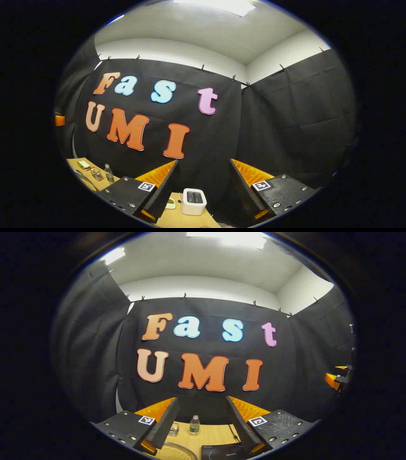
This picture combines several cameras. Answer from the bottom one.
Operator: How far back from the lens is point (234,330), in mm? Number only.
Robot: 699
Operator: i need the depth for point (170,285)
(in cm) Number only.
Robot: 124.7
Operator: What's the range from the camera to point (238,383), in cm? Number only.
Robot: 65.6
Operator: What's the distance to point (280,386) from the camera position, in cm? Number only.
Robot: 62.4
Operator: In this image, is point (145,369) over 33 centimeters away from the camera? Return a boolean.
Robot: true
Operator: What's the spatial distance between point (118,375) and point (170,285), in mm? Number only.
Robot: 1542
